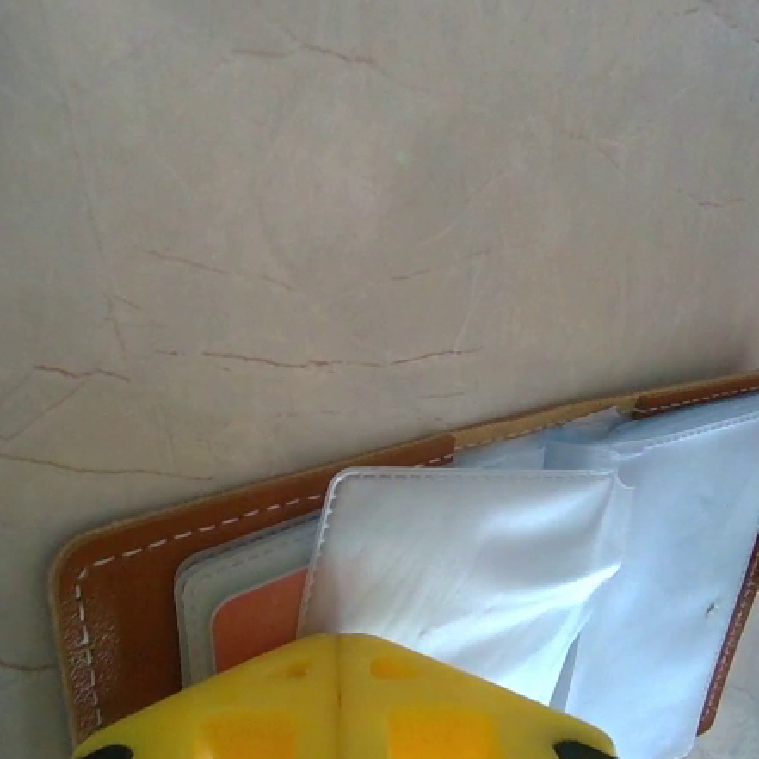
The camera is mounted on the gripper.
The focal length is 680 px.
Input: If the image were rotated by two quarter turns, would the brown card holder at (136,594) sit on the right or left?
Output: right
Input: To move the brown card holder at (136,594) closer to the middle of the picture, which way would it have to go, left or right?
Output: right
